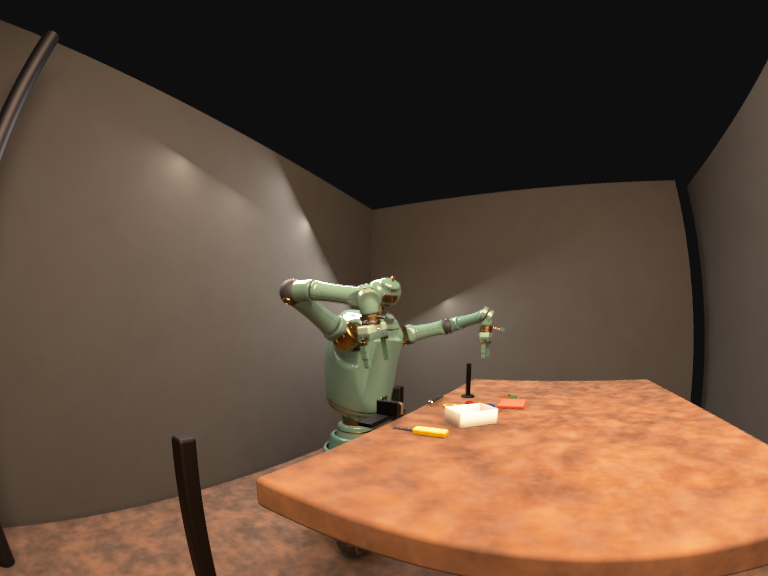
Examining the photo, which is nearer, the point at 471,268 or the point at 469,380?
the point at 469,380

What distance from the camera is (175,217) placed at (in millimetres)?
1757

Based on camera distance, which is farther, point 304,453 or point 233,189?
point 304,453

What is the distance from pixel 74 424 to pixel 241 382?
1.20m

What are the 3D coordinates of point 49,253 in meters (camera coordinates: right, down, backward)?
(-1.610, -0.166, -1.071)

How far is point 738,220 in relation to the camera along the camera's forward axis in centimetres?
148.7

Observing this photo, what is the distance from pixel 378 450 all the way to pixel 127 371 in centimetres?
156.6

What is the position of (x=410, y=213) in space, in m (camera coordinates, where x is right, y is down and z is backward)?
(0.288, -0.810, -3.641)

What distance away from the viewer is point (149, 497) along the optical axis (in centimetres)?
139.7

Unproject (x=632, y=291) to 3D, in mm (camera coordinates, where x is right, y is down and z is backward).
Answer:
(2213, 31, -2478)

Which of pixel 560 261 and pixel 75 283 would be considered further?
pixel 560 261

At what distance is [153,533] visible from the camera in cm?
112.3

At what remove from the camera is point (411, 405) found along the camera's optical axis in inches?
132.28

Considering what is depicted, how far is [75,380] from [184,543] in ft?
3.17

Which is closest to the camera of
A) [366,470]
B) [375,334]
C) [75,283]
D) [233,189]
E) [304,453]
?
[366,470]

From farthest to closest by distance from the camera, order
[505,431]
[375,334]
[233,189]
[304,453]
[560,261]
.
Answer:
[560,261] > [304,453] > [233,189] > [375,334] > [505,431]

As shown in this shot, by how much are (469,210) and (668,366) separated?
8.118ft

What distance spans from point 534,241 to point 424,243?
3.716 ft

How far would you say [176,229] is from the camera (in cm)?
176.6

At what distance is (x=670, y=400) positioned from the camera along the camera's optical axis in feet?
2.88

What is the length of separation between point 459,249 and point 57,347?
10.827 ft

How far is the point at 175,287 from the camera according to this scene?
175.9 cm

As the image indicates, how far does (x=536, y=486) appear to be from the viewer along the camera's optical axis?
46.9 centimetres
